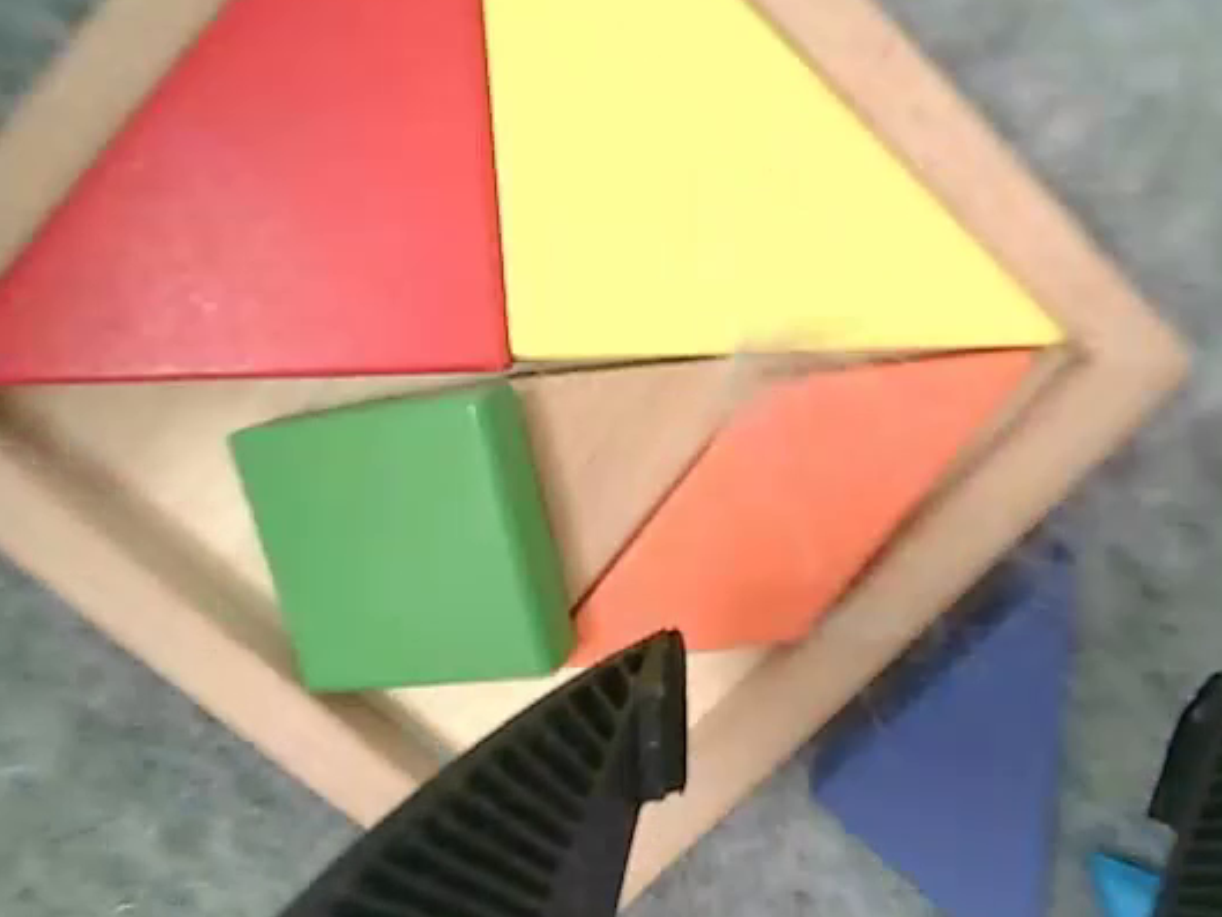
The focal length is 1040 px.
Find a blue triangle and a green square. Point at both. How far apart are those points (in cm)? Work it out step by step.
Blue triangle: at (943, 777), depth ~ 14.6 cm
Green square: at (398, 511), depth ~ 13.0 cm
Offset in the image plane ~ 8.0 cm
Depth offset = 14.6 - 13.0 = 1.6 cm
Straight-line distance = sqrt(offset in the image plane**2 + depth offset**2) = sqrt(8.0**2 + 1.6**2) = 8.2 cm
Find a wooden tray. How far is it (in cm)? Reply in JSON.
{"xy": [116, 490], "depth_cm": 13.5}
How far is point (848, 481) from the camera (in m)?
0.13
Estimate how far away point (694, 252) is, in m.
0.13
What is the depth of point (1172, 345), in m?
0.13
